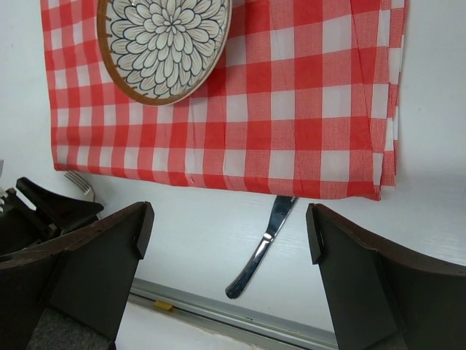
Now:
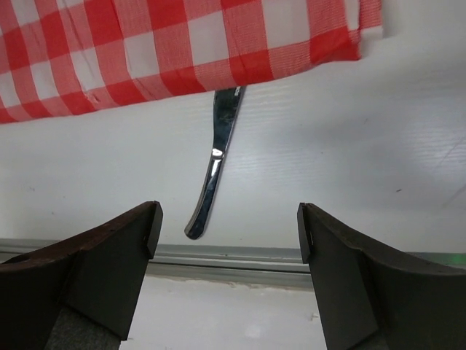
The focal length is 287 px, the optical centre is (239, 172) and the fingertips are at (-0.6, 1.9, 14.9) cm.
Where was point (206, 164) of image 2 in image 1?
[257, 242]
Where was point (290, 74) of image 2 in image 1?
[331, 198]
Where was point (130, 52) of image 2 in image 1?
[227, 158]
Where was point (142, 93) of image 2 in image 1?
[226, 184]
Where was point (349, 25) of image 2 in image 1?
[374, 182]
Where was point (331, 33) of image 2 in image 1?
[362, 182]
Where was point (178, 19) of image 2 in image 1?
[265, 147]
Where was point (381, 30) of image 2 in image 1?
[394, 188]
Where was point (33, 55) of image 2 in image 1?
[158, 142]
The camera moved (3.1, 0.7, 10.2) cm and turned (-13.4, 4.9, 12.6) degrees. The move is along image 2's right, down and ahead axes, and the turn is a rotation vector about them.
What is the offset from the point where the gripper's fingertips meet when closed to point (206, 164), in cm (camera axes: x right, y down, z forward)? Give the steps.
Match in image 1: (257, 242)
Lens distortion: small
With the camera's turn undone = (257, 242) rotated by (13.4, -4.9, -12.6) degrees = (239, 171)
Shift in x = 239 - 206 = 33 px
Pixels from centre = 239 - 239 = 0 px
Depth = (focal length * move right - pixels from centre * move ahead) / shift = (287 * 3.1 - 0 * 10.2) / 33 = (889.7 - 0) / 33 = 889.7 / 33 = 27.0 cm
Right of the camera = (x - centre x) * depth / focal length = (206 - 239) * 27.0 / 287 = -3.1 cm
Down from the camera = (y - centre y) * depth / focal length = (164 - 172) * 27.0 / 287 = -0.8 cm
From the fingertips = (right, down, depth) - fingertips = (-3.1, -0.8, 27.0) - (-0.6, 1.9, 14.9) = (-2.5, -2.7, 12.1) cm
Between the fingers? no
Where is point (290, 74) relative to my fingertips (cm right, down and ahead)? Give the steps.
Match in image 1: (331, 198)
Lens distortion: small
With the camera's turn undone = (331, 198) rotated by (13.4, -4.9, -12.6) degrees = (302, 113)
Shift in y = 113 - 74 = 39 px
Pixels from centre = 113 - 172 = -59 px
Depth = (focal length * move down - pixels from centre * move ahead) / shift = (287 * 0.7 - (-59) * 10.2) / 39 = (200.9 - (-601.8)) / 39 = 802.7 / 39 = 20.6 cm
Right of the camera = (x - centre x) * depth / focal length = (290 - 239) * 20.6 / 287 = 3.7 cm
Down from the camera = (y - centre y) * depth / focal length = (74 - 172) * 20.6 / 287 = -7.0 cm
From the fingertips = (right, down, depth) - fingertips = (3.7, -7.0, 20.6) - (-0.6, 1.9, 14.9) = (4.3, -8.9, 5.7) cm
Between the fingers? no
